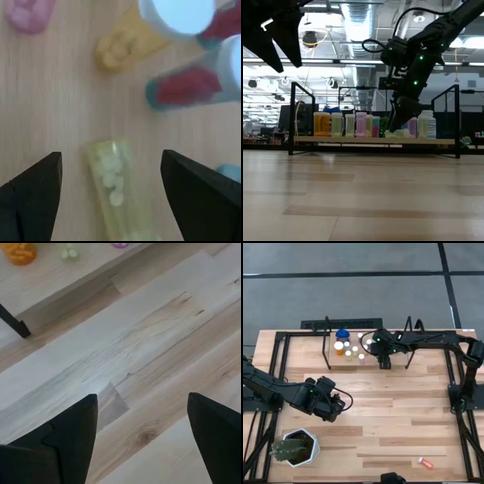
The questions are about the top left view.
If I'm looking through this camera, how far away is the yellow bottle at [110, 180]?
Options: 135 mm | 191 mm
135 mm
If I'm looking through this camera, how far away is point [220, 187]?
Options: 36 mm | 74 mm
74 mm
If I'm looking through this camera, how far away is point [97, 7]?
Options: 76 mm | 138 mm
138 mm
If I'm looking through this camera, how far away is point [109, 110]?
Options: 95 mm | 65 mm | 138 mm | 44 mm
138 mm
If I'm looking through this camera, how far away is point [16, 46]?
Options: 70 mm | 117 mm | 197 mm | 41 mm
117 mm
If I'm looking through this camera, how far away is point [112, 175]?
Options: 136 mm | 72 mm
136 mm
